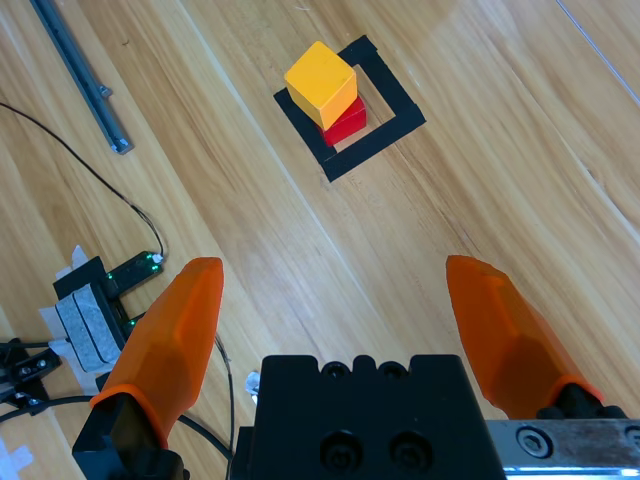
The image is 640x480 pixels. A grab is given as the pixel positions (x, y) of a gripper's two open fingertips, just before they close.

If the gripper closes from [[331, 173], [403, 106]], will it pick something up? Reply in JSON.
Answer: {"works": false, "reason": "misses"}

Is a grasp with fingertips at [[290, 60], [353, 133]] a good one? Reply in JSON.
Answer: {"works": true}

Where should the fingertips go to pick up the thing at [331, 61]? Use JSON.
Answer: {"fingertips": [[312, 138], [337, 50]]}

